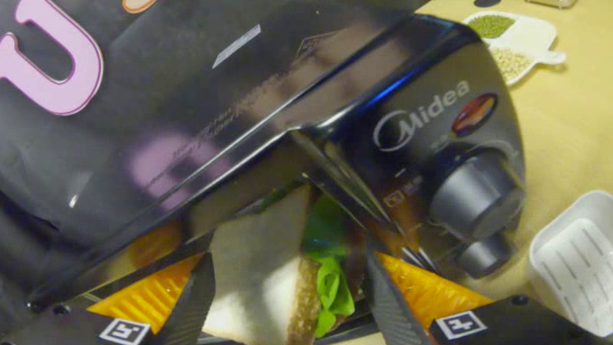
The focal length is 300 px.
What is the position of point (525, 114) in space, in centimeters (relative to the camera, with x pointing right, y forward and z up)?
(20.1, 21.1, 5.2)

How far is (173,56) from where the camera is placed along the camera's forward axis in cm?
45.9

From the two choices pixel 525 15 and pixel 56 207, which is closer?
pixel 525 15

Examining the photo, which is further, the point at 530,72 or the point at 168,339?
the point at 530,72

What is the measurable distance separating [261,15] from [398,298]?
19.87 inches

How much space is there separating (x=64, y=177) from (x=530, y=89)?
91.2 cm

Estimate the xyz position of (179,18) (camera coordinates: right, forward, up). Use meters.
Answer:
(-0.218, 0.409, 0.300)

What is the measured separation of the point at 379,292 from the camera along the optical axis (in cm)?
11.8

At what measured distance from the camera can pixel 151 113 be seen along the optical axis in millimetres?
532

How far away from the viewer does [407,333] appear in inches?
3.19

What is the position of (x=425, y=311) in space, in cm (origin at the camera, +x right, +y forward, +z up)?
(4.2, 8.8, -5.7)

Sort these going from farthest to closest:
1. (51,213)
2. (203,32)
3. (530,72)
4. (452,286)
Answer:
1. (51,213)
2. (203,32)
3. (530,72)
4. (452,286)

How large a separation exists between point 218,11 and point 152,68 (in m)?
0.176

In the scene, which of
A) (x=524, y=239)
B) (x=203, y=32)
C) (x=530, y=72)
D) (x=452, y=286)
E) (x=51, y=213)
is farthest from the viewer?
(x=51, y=213)

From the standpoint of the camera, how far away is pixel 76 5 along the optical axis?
12.83 inches

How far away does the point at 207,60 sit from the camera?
1.571ft

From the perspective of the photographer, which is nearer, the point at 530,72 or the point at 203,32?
the point at 530,72

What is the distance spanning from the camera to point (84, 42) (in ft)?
1.278

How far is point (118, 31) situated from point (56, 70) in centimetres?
18.9

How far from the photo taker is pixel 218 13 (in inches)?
16.43

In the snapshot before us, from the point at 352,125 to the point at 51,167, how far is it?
79.8cm

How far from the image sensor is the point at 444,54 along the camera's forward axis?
7.0 cm

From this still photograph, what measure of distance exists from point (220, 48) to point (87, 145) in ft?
1.343
